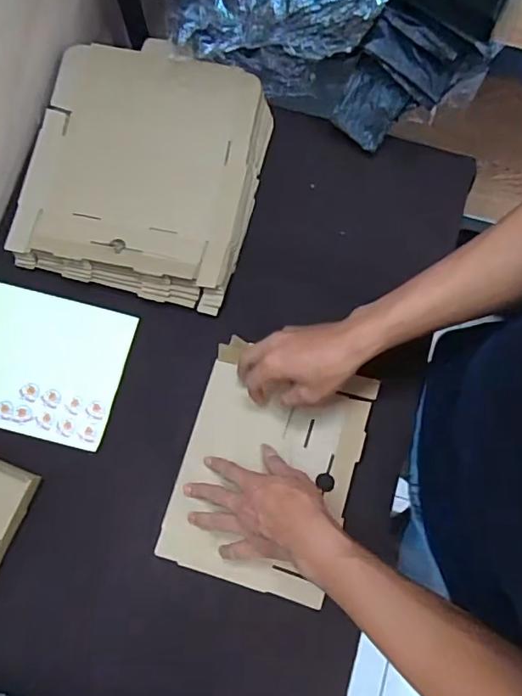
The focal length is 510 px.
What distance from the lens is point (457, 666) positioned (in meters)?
0.334

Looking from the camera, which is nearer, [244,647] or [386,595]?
[386,595]

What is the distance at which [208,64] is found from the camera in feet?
2.146

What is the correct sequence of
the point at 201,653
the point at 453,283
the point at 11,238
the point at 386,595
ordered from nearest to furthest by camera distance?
the point at 386,595 → the point at 453,283 → the point at 201,653 → the point at 11,238

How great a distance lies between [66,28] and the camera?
74.9 cm

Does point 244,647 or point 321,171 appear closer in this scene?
point 244,647

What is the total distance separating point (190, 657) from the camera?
530 millimetres

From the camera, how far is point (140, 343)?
0.612 m

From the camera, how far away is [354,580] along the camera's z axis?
1.304ft

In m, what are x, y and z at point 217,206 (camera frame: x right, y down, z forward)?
(-0.053, -0.171, 0.635)

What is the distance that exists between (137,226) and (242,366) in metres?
0.226

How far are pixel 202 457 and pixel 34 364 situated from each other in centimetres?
23.1

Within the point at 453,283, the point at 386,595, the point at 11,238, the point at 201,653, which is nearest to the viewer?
the point at 386,595

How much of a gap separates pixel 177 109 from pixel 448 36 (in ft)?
1.052

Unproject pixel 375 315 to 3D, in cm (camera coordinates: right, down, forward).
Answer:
(10.3, -2.9, 46.6)

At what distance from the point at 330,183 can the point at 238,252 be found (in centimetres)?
15.2

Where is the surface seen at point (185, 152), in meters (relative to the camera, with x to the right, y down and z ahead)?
(-0.094, -0.241, 0.648)

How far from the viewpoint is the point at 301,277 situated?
0.624 m

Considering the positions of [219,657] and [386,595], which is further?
[219,657]

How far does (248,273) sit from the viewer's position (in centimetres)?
62.3

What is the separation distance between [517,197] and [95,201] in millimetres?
759

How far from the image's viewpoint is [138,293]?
2.006ft

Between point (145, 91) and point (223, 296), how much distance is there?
281mm
